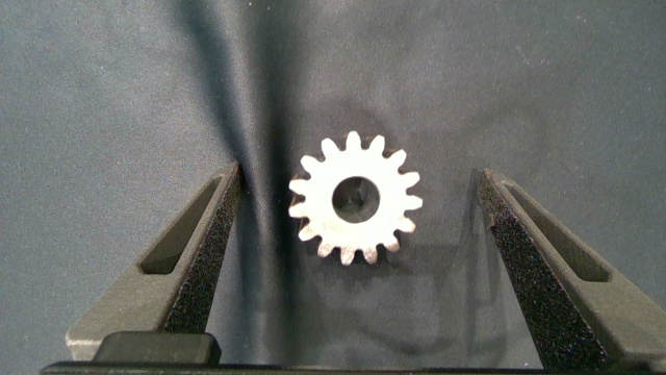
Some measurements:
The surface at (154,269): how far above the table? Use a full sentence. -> Measured up from the table, the surface at (154,269) is at 51 millimetres.
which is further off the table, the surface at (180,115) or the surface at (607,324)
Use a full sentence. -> The one that's higher is the surface at (607,324).
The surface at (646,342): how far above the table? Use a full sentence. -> Measured up from the table, the surface at (646,342) is at 73 millimetres.
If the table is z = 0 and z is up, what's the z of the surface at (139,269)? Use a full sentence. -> Measured up from the table, the surface at (139,269) is at 53 millimetres.
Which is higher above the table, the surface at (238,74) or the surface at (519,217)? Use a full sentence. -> The one that's higher is the surface at (519,217).
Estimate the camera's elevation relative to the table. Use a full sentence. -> The lens's height over the table is 129 millimetres.
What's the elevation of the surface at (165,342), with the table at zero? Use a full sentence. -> Relative to the table, the height of the surface at (165,342) is 71 millimetres.
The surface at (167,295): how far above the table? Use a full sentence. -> The surface at (167,295) is 60 millimetres above the table.
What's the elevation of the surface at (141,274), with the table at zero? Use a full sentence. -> Relative to the table, the height of the surface at (141,274) is 54 millimetres.
